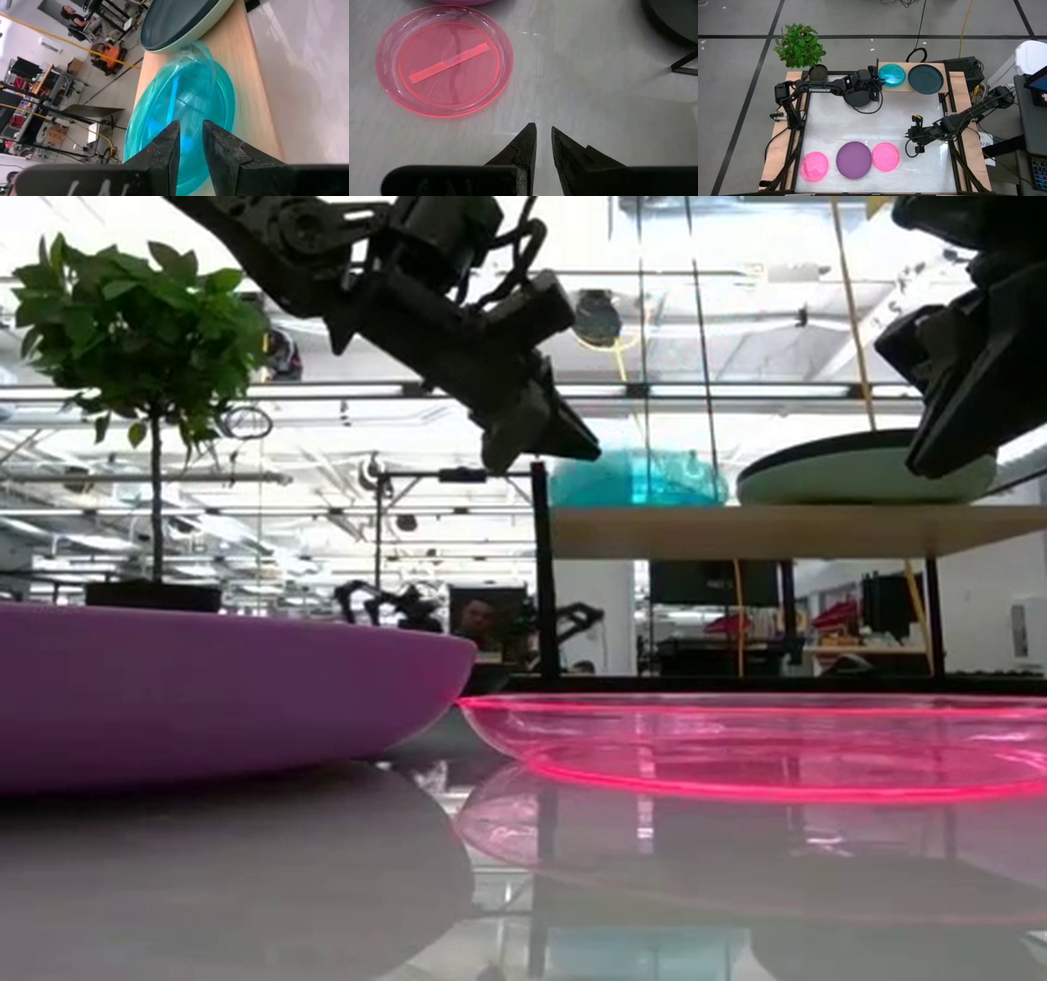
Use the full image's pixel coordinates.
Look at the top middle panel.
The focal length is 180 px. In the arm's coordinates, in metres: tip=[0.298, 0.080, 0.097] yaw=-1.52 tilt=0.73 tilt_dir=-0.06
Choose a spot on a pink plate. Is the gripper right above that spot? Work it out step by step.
Pink plate: at (447, 60)
Going straight down, the gripper lands at: (524, 146)
Gap right in the picture ≈ -0.101 m
Gap up in the picture ≈ 0.105 m
Picture right, in the arm's axes = (cos(yaw), sin(yaw)) = (cos(-1.52), sin(-1.52)) = (0.051, -0.999)
Picture up, in the arm's axes = (-sin(yaw), cos(yaw)) = (0.999, 0.051)
Move = gap right · picture right + gap up · picture up = -0.101 · (0.051, -0.999) + 0.105 · (0.999, 0.051) = (0.100, 0.106) m
Goal = tip + move = (0.298, 0.080) + (0.100, 0.106) = (0.398, 0.186) m
Length of the move = √(0.100² + 0.106²) = 0.146 m
Lined up (within 0.02 m)? 0.146 ≥ 0.02, so no
